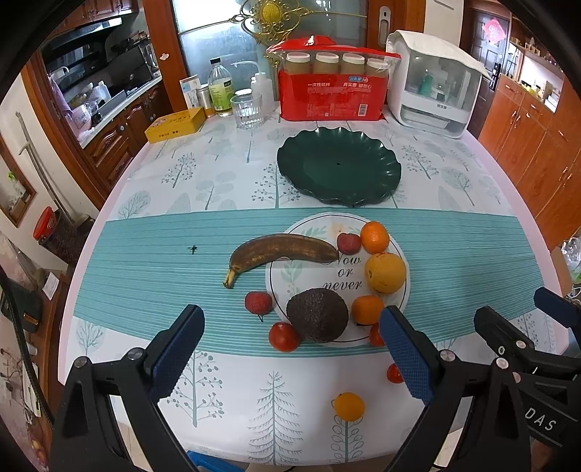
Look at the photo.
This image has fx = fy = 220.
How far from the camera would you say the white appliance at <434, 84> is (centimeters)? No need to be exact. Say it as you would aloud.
Thirty-nine centimetres.
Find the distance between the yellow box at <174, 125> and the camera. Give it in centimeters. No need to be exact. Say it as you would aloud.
Fifty-two centimetres.
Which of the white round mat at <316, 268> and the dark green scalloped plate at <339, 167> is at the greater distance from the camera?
The dark green scalloped plate.
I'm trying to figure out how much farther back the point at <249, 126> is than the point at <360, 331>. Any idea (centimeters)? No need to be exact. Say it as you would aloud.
Twenty-seven centimetres.
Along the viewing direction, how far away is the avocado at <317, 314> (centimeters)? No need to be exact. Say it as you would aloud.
Twenty-two centimetres.
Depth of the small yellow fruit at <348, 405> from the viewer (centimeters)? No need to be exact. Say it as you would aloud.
Nineteen centimetres.
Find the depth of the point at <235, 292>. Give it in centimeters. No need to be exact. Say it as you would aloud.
Twenty-nine centimetres.
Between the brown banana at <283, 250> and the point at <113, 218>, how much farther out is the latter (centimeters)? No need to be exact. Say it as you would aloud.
Ten centimetres.
